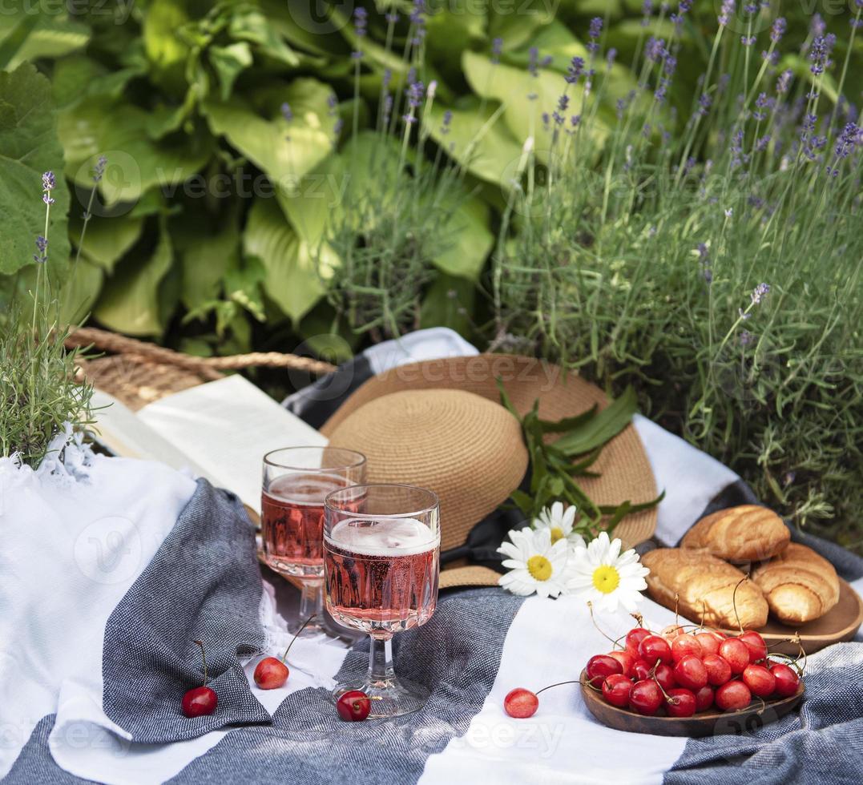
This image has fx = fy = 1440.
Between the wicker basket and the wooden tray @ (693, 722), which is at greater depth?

The wicker basket

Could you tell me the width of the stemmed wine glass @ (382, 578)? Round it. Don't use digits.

Eight centimetres

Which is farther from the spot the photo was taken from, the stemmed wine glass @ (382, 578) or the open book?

The open book

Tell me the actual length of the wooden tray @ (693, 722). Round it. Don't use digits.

Fourteen centimetres

